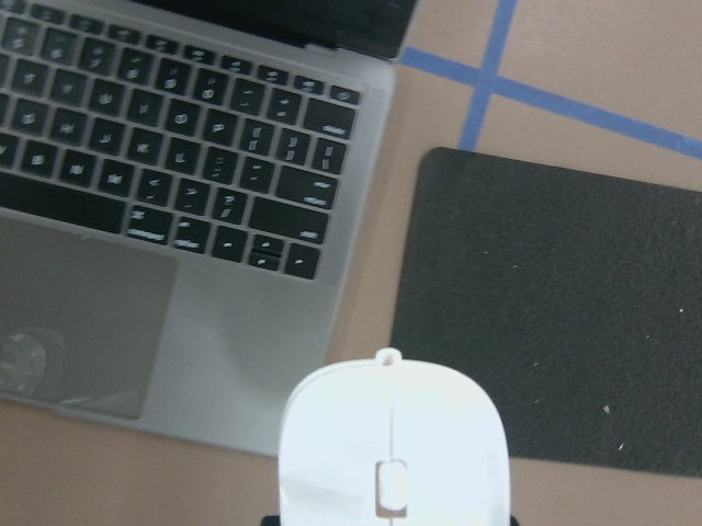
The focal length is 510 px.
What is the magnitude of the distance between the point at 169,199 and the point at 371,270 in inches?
4.39

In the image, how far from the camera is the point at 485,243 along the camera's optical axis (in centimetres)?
28.3

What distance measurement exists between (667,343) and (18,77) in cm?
37.9

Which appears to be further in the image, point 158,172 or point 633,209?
point 633,209

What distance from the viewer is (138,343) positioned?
0.262 meters

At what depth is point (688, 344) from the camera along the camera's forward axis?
0.971ft

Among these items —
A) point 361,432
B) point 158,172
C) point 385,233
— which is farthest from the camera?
point 385,233

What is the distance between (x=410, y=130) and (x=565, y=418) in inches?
7.29

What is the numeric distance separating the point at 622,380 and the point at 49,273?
1.042 feet

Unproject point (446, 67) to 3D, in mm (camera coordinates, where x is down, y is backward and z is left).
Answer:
(-108, -277, -52)

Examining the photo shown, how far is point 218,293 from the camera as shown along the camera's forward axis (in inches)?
10.38

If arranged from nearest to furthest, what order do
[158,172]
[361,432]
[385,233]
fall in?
[361,432]
[158,172]
[385,233]

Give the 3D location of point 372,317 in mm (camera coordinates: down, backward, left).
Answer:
(29, -280, -12)

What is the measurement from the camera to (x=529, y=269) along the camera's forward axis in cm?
28.6

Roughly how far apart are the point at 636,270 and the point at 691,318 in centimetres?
4.5

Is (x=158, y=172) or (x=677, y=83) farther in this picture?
(x=677, y=83)

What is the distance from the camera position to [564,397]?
11.45 inches

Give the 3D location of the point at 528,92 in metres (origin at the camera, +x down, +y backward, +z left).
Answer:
(-0.096, -0.282, -0.098)

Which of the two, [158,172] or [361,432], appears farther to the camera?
[158,172]

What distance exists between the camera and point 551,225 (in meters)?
0.286

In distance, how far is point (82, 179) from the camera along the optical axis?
0.839ft

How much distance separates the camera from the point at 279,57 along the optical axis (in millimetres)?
262

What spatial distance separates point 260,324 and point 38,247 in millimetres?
118
